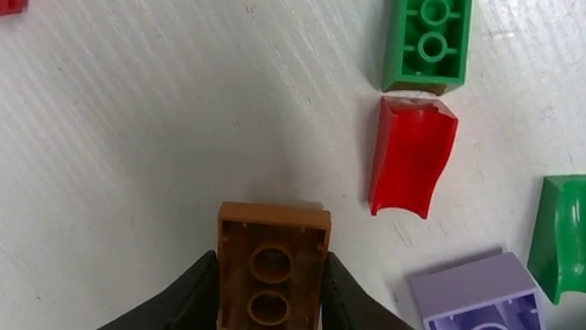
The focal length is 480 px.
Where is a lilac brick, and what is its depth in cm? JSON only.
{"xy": [478, 306], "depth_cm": 12.8}
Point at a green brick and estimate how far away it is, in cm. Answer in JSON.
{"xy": [432, 11], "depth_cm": 10.8}
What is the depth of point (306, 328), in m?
0.15
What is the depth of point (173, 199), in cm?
14.4
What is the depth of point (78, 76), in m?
0.13
